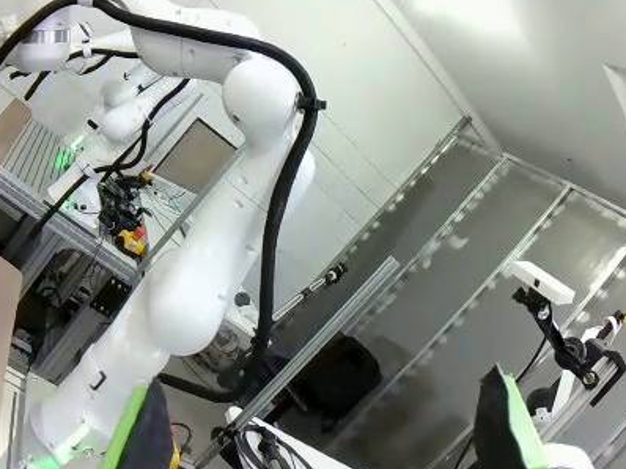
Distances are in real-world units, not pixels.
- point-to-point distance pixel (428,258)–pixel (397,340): 2 ft
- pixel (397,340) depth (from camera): 12 ft
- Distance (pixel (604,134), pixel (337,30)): 6 ft
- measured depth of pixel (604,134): 9 ft
